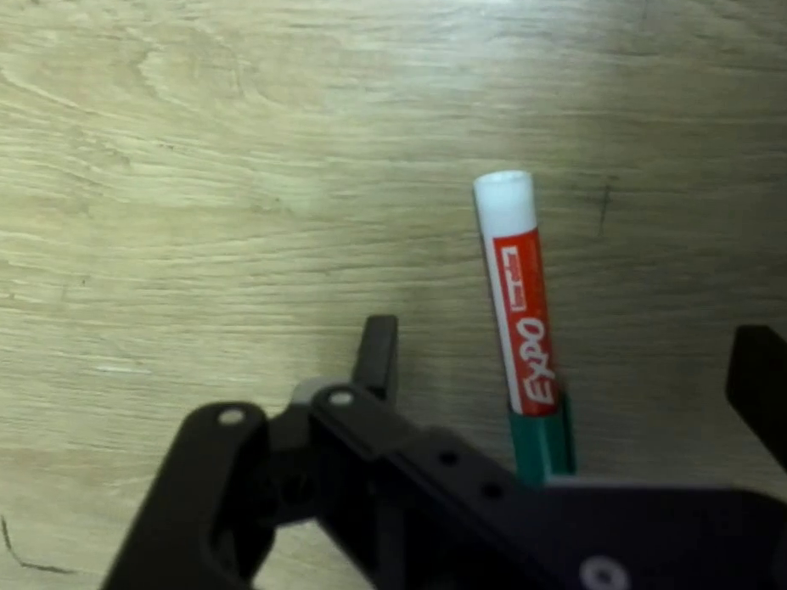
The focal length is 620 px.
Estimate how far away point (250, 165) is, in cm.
21.1
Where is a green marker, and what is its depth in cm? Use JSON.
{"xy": [541, 425], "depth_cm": 22.3}
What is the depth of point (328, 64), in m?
0.197
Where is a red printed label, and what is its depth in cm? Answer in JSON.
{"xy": [518, 253], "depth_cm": 20.3}
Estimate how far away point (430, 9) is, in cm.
18.9
